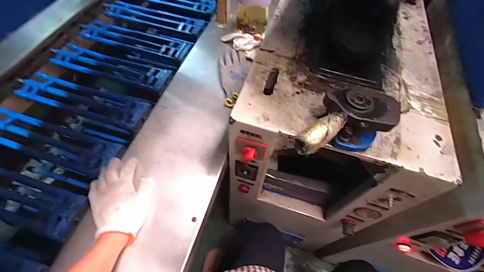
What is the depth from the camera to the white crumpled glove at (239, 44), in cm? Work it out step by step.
Edge pixels: (221, 37), (256, 54)
True size parallel to the image plane ≈ 12.4 cm
Apparent size = √((256 − 221)² + (54 − 37)²) = 39 px
Focal length ≈ 240 px
Depth = focal length × true size / apparent size = 240 × 12.4 / 39 = 76.3 cm
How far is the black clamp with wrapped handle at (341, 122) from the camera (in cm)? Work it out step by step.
Edge pixels: (293, 143), (401, 110)
True size parallel to the image plane ≈ 18.5 cm
Apparent size = √((401 − 293)² + (143 − 110)²) = 113 px
Depth = focal length × true size / apparent size = 240 × 18.5 / 113 = 39.3 cm
